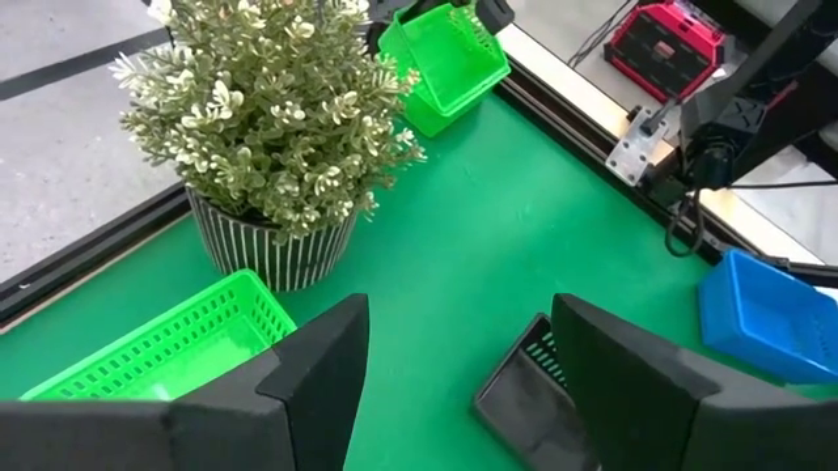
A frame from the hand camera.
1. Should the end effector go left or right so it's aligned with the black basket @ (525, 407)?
right
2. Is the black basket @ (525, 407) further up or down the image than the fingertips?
down
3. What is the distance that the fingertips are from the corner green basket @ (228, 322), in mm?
around 293 millimetres
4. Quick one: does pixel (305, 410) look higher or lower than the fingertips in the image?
lower
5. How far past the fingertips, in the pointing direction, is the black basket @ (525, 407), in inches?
around 8.5 inches
